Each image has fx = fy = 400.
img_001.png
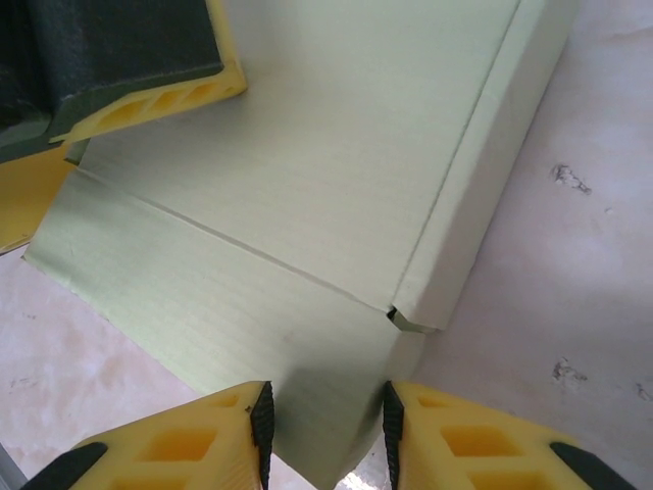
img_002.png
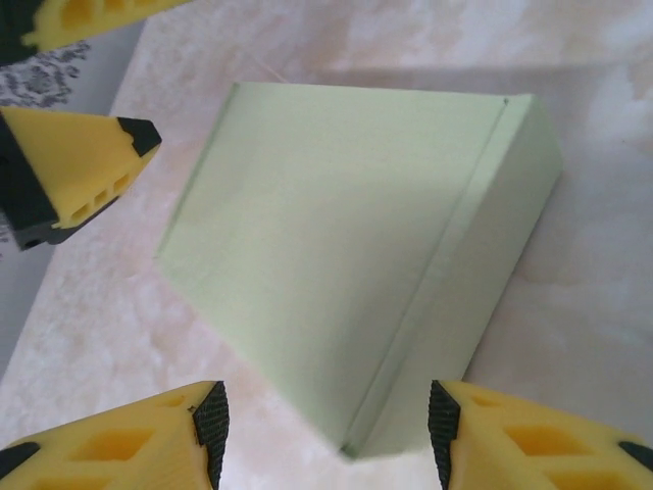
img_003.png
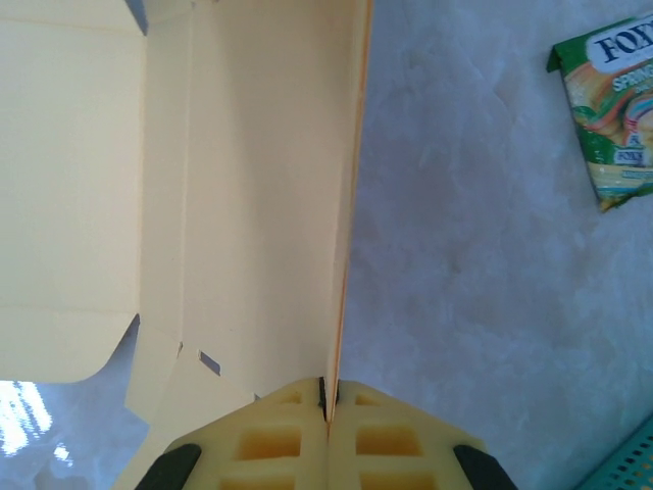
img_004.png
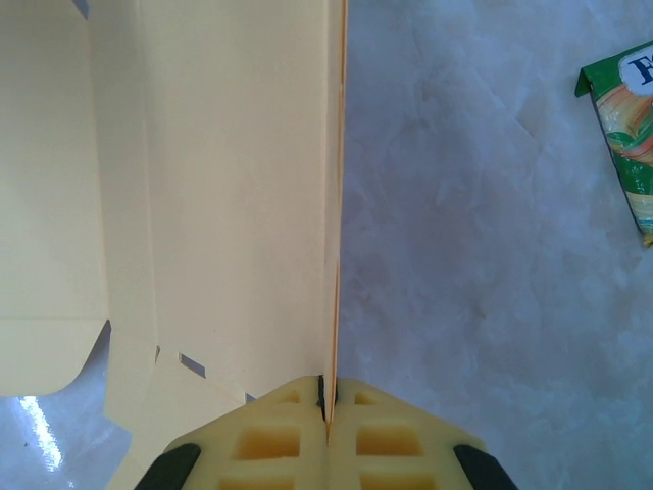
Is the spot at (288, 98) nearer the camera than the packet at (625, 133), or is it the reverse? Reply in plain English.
The spot at (288, 98) is nearer the lens.

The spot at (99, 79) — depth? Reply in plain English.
About 18.2 cm.

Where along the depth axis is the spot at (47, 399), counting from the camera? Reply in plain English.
It's about 20.6 cm away.

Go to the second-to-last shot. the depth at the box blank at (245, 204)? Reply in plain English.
I'd say 12.2 cm.

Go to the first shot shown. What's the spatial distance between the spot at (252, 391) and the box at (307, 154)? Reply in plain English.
approx 6.0 cm

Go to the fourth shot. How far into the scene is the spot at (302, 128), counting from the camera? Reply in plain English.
10.4 cm.

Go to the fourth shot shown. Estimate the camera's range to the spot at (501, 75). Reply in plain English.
Its depth is about 28.5 cm.

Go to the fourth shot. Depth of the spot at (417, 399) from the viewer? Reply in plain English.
Estimated at 26.2 cm.

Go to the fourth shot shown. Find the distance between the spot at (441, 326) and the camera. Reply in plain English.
The camera is 26.8 cm from the spot at (441, 326).

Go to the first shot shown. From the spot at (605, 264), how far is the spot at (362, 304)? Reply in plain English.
About 6.7 cm apart.

